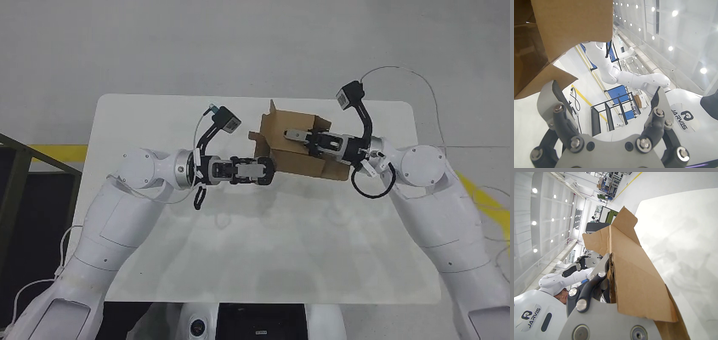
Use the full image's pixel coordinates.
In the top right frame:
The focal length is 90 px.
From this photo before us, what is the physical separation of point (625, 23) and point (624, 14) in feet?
1.670

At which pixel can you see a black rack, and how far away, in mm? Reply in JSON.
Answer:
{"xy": [608, 113], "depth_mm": 2087}

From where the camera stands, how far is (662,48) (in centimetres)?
469.0

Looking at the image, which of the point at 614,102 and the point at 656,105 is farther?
the point at 614,102

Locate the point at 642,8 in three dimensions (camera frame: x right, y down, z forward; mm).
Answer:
(1361, -3857, 4463)

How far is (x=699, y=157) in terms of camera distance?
0.789ft

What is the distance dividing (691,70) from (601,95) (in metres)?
3.901

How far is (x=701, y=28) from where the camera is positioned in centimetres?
277.4

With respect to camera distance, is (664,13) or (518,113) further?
(664,13)

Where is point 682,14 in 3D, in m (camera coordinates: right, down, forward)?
(2.370, -2.482, 3.078)

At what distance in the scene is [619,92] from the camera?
414.1cm

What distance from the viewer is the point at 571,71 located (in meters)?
1.949

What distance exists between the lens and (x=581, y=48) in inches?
114.53

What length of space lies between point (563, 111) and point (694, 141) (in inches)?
13.98

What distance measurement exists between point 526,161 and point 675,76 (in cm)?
545.8

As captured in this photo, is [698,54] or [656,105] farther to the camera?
[698,54]

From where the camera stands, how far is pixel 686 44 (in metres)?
3.482

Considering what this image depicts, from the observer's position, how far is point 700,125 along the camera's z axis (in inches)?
10.59
